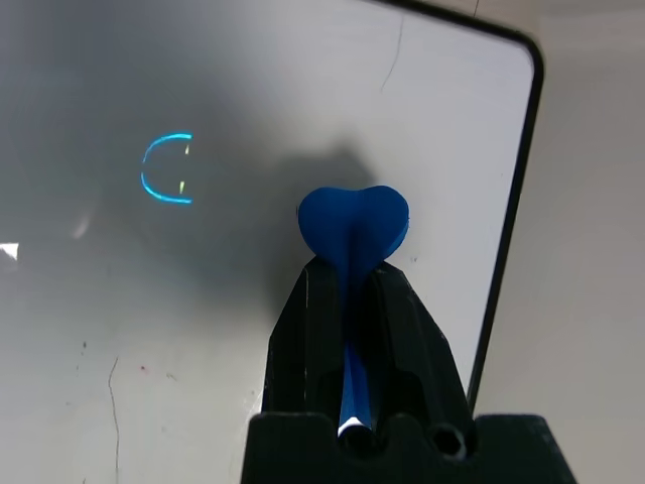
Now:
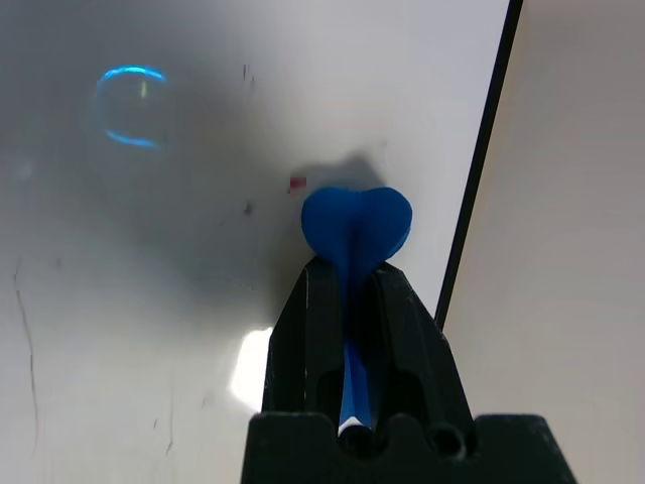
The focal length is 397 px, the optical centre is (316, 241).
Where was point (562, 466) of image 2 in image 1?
on the gripper
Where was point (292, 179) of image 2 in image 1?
hidden
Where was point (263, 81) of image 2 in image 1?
hidden
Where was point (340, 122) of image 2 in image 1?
hidden
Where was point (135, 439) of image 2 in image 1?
out of view
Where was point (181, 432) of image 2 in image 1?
out of view
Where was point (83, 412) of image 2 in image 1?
out of view
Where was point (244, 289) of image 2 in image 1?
hidden
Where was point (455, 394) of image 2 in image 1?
on the gripper
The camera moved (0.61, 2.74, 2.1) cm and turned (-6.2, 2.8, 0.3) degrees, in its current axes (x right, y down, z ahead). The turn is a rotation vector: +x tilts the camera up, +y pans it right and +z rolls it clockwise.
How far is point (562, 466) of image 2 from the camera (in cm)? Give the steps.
In image 1: it moves with the camera, so can't triangulate
Depth by eye ~ 6.1 cm
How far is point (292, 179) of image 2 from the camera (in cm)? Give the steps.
In image 1: hidden, so can't triangulate
Depth by eye ~ 12.5 cm
